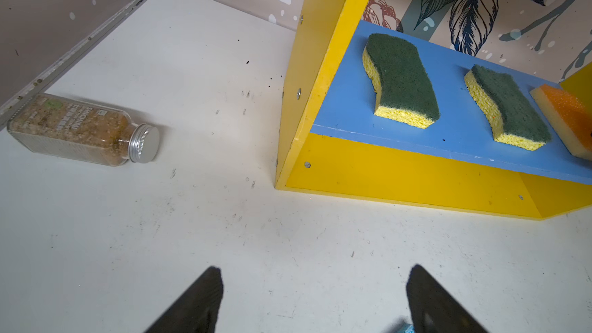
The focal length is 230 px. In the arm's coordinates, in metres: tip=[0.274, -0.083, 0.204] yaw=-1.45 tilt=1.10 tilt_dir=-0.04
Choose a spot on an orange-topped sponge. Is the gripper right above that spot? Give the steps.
Orange-topped sponge: at (572, 122)
Going straight down, the gripper lands at: (256, 302)
Offset right in the picture ~ 0.402 m
Offset up in the picture ~ 0.195 m
Picture right, in the arm's axes = (cos(yaw), sin(yaw)) = (cos(-1.45), sin(-1.45)) = (0.121, -0.993)
Picture up, in the arm's axes = (-sin(yaw), cos(yaw)) = (0.993, 0.121)
Move = offset right * picture right + offset up * picture up = 0.402 * (0.121, -0.993) + 0.195 * (0.993, 0.121) = (0.242, -0.376) m
Target = tip + move = (0.274, -0.083) + (0.242, -0.376) = (0.516, -0.459) m
Distance to move = sqrt(0.242**2 + (-0.376)**2) = 0.447 m
Lined up (within 0.02 m)? 0.447 >= 0.02, so no
